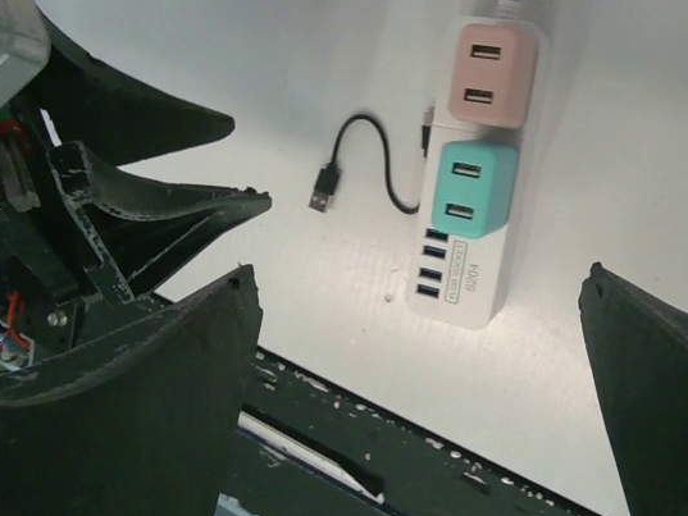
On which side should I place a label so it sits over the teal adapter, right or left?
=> Right.
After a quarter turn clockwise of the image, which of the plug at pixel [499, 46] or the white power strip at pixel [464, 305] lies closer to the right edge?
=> The plug.
